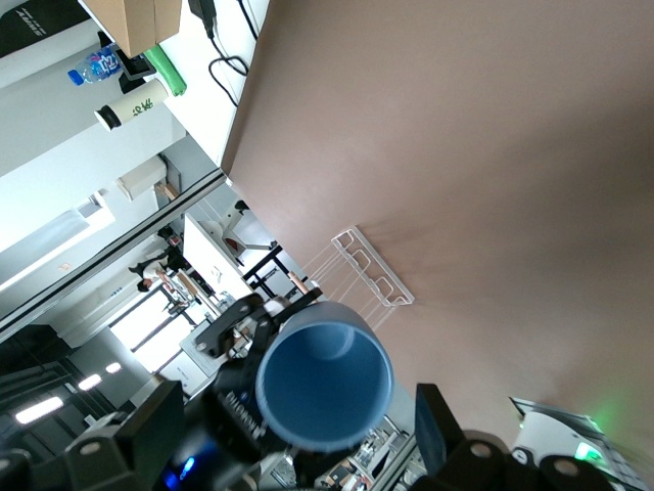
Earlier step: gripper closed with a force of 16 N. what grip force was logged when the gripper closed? The gripper closed with a force of 16 N.
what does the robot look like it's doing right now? It seems to be holding a cup in its gripper, possibly to put it on the wire rack.
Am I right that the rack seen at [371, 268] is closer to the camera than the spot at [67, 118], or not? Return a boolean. True
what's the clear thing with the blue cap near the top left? It's a plastic bottle with a blue label.
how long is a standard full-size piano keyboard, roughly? About 1.2 m
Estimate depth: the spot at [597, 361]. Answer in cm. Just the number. 61.8
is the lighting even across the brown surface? No, it's brighter in some areas and has soft dark shadows on the right side.
